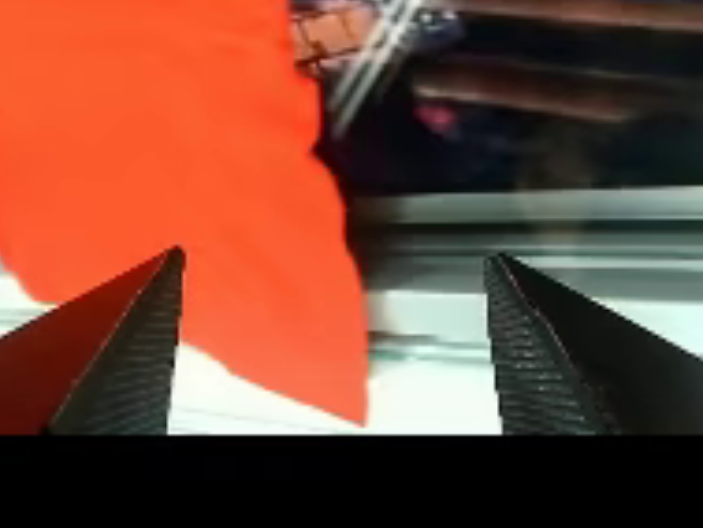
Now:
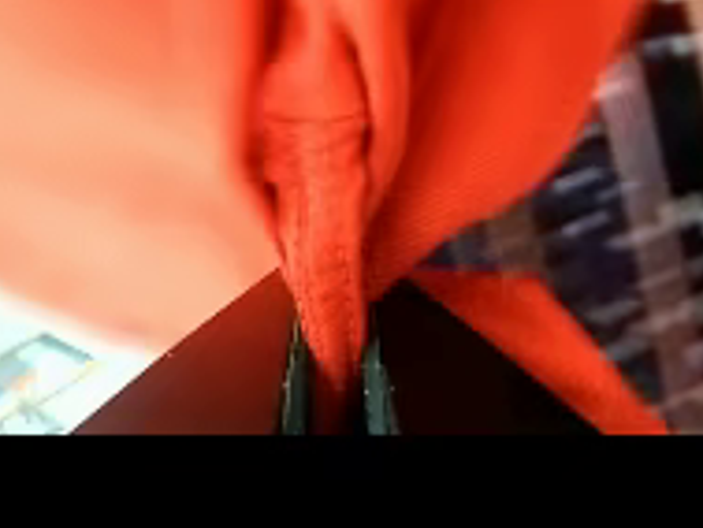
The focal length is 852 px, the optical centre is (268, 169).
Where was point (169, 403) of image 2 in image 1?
on the gripper
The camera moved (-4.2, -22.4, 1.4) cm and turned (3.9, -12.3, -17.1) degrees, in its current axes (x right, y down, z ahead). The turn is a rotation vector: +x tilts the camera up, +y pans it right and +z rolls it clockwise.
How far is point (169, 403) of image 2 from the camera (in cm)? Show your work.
Same point in image 1: it moves with the camera, so can't triangulate
Depth ≈ 10.9 cm
